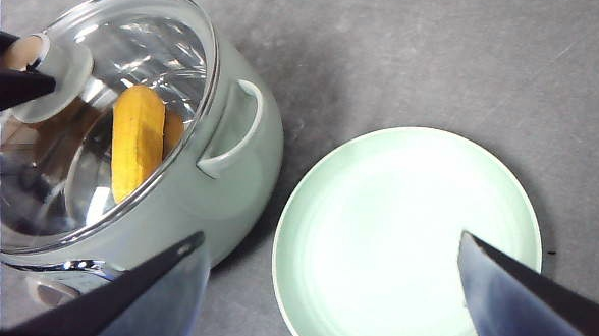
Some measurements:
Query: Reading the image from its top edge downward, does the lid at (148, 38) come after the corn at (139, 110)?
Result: no
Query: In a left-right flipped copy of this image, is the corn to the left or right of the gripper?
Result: right
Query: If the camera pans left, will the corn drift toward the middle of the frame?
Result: yes
